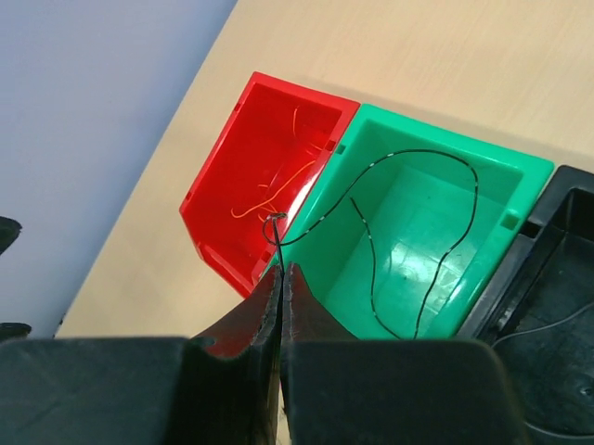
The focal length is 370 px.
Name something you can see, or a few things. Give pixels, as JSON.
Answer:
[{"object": "black wire", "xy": [276, 235]}]

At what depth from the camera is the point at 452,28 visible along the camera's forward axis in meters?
0.306

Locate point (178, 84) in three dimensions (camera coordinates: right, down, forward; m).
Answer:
(-0.182, -0.213, 0.553)

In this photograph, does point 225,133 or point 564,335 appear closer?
point 564,335

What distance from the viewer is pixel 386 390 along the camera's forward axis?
0.031 m

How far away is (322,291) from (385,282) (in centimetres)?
5.1

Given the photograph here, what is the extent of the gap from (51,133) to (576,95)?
568mm

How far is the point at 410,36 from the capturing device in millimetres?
328

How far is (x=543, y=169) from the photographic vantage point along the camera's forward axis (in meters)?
0.173

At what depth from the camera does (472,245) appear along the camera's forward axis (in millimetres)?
251

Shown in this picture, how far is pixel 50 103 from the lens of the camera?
465 mm

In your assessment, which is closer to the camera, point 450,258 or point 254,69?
point 450,258

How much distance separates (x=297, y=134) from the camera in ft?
1.118

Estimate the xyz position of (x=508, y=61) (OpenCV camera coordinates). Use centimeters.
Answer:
(15.7, -12.3, 27.2)

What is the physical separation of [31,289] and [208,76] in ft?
1.406

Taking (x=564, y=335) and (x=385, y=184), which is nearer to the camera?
(x=564, y=335)

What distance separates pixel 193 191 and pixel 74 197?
329 mm

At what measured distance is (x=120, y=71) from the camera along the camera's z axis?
1.630ft
